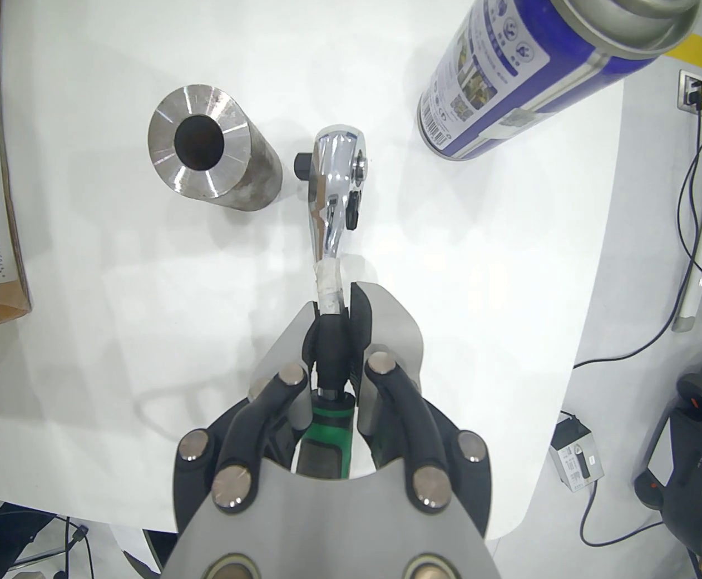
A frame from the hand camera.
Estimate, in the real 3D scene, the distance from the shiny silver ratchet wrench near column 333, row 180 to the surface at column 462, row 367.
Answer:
Close to 134 millimeters.
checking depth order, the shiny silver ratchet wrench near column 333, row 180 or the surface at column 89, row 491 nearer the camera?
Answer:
That's the shiny silver ratchet wrench near column 333, row 180.
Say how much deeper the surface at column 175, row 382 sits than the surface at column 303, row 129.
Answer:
Looks like 33 millimeters.
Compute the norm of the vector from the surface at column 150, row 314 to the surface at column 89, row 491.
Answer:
Best guess: 171 millimeters.
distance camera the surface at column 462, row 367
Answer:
Its depth is about 166 millimeters.
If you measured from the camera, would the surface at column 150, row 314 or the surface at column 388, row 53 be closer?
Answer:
It's the surface at column 388, row 53.
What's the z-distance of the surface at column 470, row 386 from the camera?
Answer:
Maybe 170 millimeters.
